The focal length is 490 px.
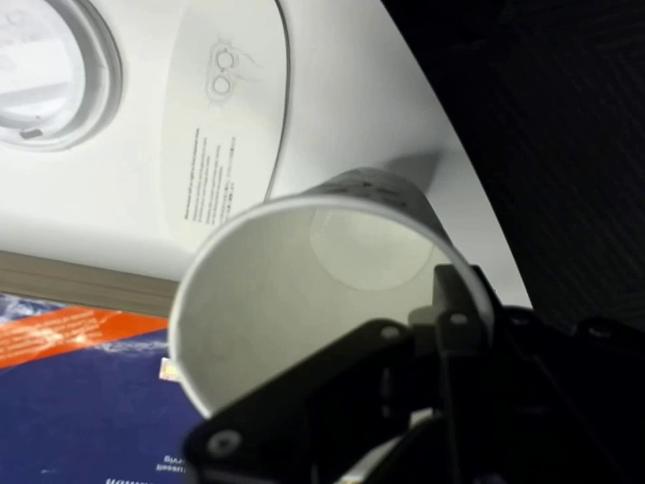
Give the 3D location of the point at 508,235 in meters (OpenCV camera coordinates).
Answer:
(0.412, -0.014, 1.057)

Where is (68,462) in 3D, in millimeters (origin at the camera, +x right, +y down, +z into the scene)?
(-145, 126, 296)

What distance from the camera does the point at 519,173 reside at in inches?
39.86

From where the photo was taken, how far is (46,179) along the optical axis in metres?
0.293

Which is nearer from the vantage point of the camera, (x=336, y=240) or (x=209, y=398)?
(x=209, y=398)

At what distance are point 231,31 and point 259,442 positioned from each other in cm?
22.4

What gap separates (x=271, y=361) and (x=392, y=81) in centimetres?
16.0

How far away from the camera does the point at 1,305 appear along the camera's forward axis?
269 mm

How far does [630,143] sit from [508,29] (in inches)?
13.76

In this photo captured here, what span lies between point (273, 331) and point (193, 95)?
142 mm

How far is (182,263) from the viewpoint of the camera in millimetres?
304

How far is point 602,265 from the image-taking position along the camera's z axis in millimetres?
1056

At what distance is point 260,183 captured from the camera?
28.3cm

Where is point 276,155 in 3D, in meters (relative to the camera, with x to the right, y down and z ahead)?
(-0.025, -0.048, 0.278)

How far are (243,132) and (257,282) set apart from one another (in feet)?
0.363

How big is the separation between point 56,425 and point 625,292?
1.147 m

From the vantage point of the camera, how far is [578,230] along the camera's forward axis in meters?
1.037

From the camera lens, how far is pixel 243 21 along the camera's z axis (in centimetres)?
25.4

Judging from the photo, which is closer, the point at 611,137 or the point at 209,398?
the point at 209,398

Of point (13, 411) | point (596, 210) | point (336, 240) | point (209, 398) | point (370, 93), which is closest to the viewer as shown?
point (209, 398)

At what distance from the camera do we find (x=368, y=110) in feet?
0.878

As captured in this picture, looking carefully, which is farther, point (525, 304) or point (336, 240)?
point (525, 304)

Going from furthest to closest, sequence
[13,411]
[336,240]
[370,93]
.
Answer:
[13,411]
[370,93]
[336,240]
